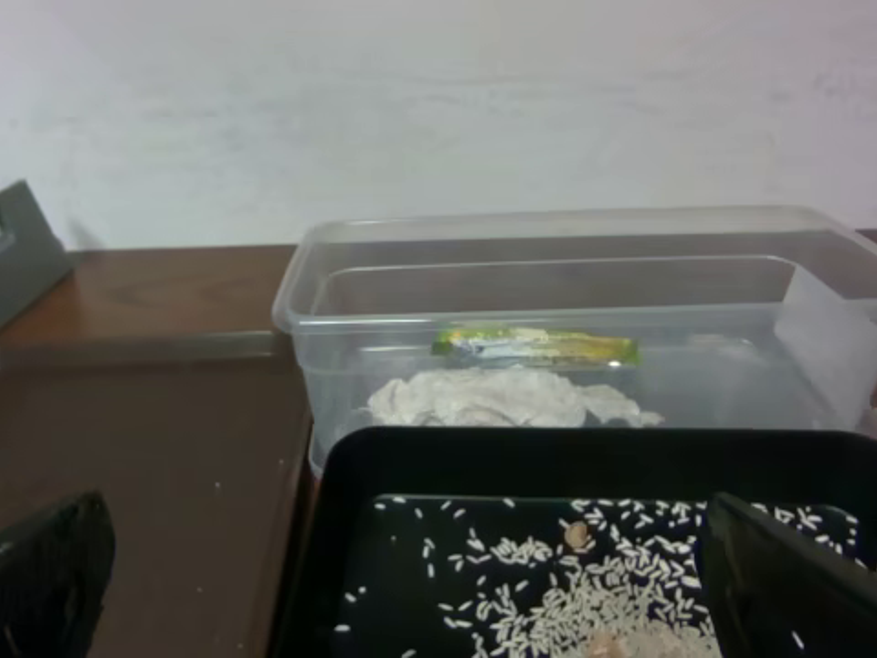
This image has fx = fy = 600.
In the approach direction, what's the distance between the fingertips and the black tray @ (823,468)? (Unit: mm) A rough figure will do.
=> 163 mm
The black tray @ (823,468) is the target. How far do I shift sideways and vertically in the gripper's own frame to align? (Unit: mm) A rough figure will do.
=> 208 mm to the right and 112 mm down
